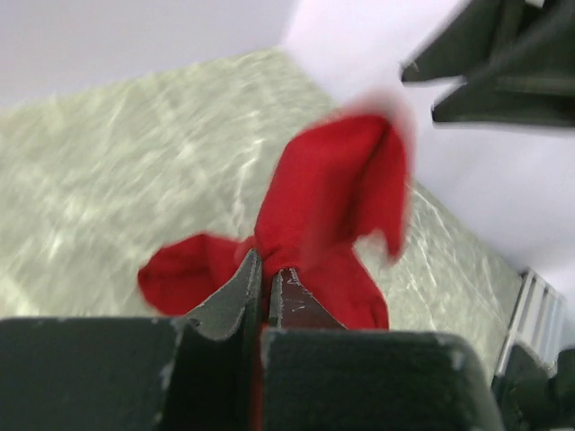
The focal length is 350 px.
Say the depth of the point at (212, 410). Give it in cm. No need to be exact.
Around 5 cm.
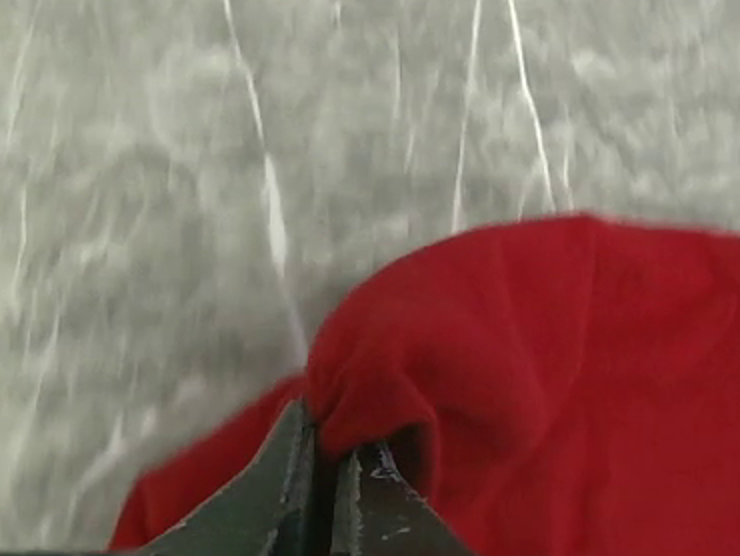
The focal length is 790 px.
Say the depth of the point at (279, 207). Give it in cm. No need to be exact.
Around 23 cm.
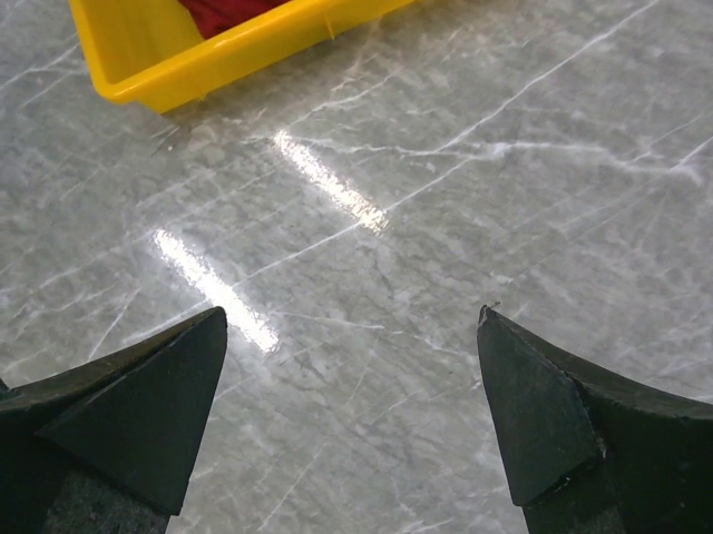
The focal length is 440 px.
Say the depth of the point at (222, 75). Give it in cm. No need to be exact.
Around 37 cm.
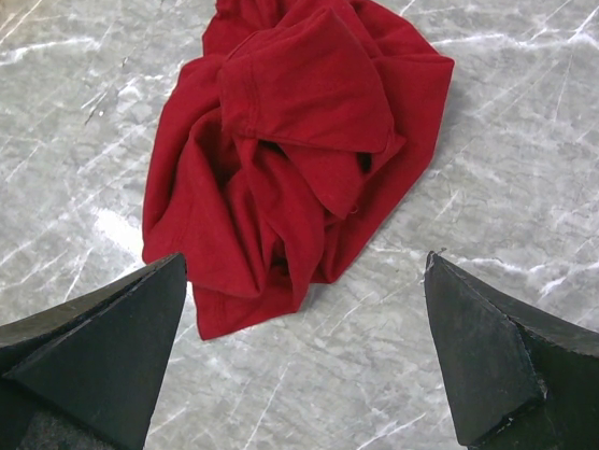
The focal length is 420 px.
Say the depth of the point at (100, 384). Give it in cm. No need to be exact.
Around 10 cm.
